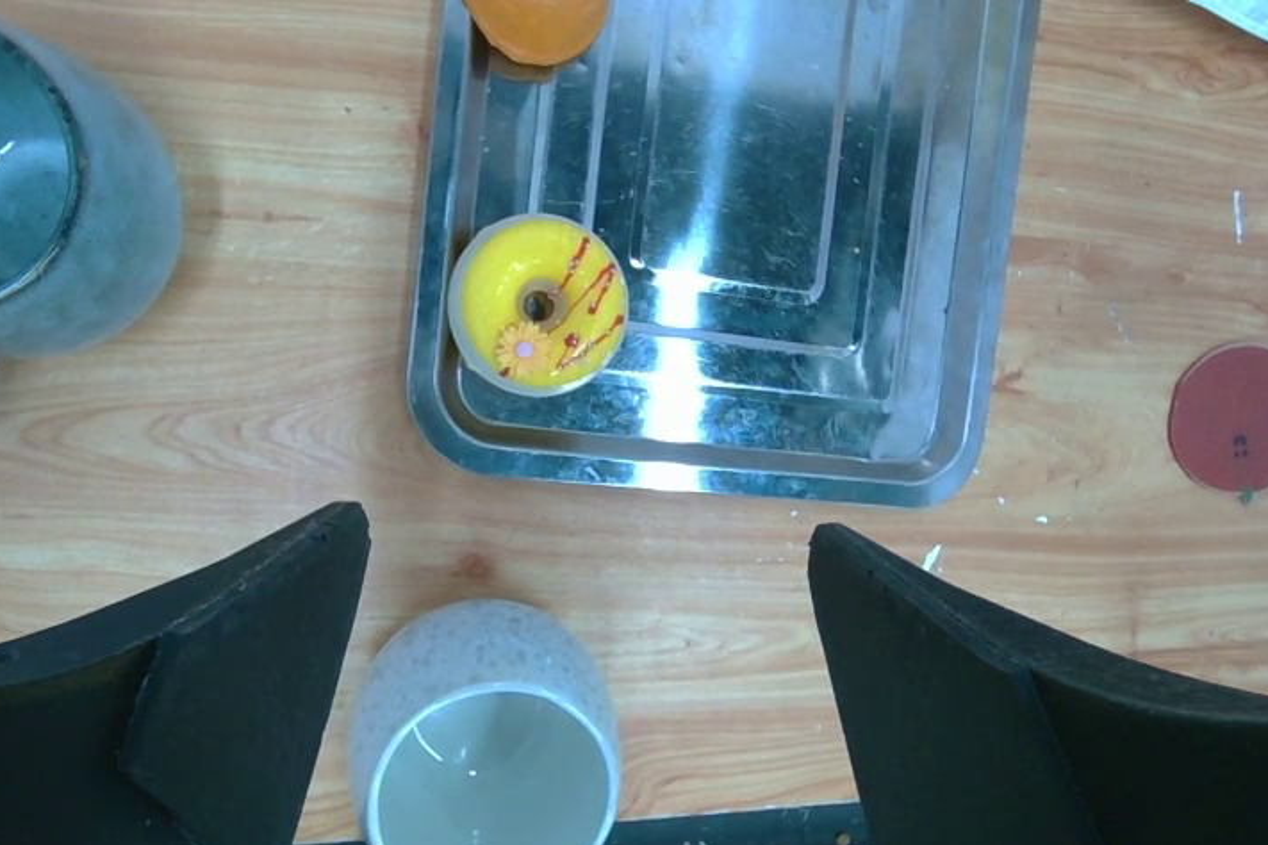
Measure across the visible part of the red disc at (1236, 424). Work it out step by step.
Physical span ~ 7.7 cm
Opposite edges: (1236, 344), (1236, 491)
Apparent span = 491 - 344 = 147 px
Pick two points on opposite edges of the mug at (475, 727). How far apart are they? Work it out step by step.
Physical span ~ 8.7 cm
Opposite edges: (350, 727), (616, 727)
Apparent span = 616 - 350 = 266 px
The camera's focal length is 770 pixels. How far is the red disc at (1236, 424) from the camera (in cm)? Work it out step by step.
Distance from the camera = focal length * physical span / apparent span = 770 * 7.7 / 147 = 40.3 cm
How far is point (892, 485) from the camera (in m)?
0.345
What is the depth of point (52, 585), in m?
0.285
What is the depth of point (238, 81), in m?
0.286
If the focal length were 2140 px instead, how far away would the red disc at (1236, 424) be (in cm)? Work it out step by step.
Distance from the camera = focal length * physical span / apparent span = 2140 * 7.7 / 147 = 112.1 cm
